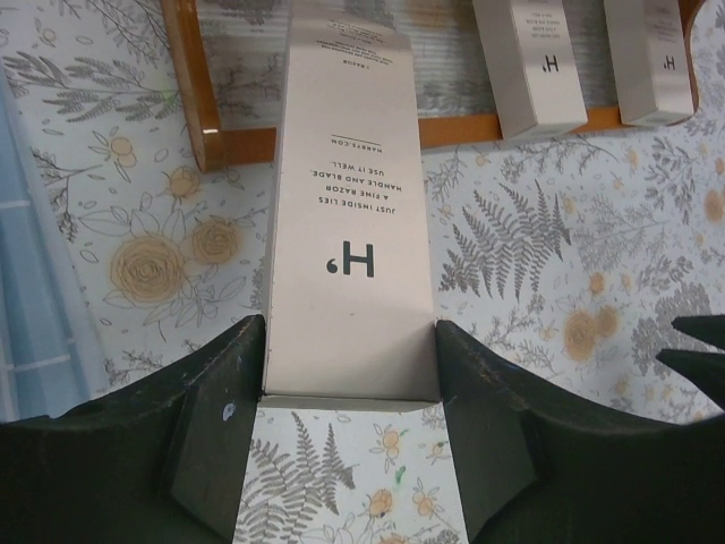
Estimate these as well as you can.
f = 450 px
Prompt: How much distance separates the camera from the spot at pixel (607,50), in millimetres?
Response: 443

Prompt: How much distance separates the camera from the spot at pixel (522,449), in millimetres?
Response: 75

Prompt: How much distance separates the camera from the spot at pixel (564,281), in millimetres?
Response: 403

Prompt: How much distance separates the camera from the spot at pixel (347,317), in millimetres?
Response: 138

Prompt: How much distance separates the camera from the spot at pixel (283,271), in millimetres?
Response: 137

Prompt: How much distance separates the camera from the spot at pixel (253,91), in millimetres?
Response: 285

